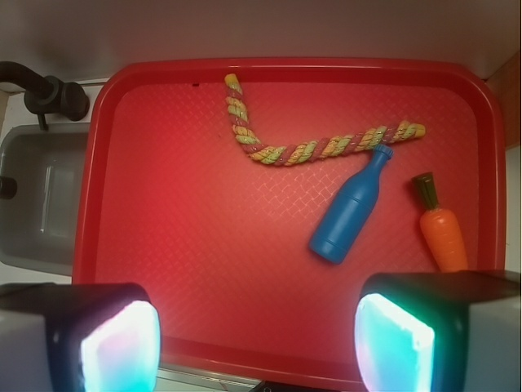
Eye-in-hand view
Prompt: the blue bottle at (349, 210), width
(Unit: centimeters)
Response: 3.2 centimeters

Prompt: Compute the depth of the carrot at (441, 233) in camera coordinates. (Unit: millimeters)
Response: 211 millimeters

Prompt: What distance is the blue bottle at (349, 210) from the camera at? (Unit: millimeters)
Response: 220 millimeters

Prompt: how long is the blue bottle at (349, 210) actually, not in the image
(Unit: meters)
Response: 0.109 meters

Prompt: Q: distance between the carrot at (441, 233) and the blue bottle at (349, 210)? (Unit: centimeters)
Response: 7.8 centimeters

